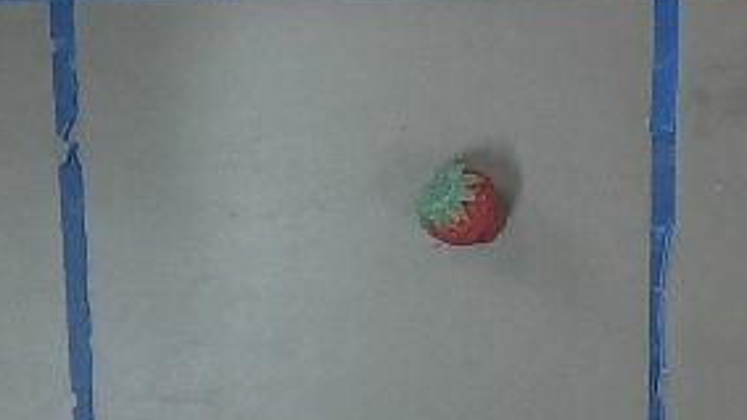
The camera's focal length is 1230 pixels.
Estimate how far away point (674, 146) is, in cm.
49.2
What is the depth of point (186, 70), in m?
0.492
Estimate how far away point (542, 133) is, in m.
0.492
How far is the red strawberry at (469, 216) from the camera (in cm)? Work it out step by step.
True size ≈ 3.3 cm
Opposite edges: (432, 179), (492, 239)
Apparent size = √((492 - 432)² + (239 - 179)²) = 85 px
Depth = focal length · true size / apparent size = 1230 · 3.3 / 85 = 47.8 cm
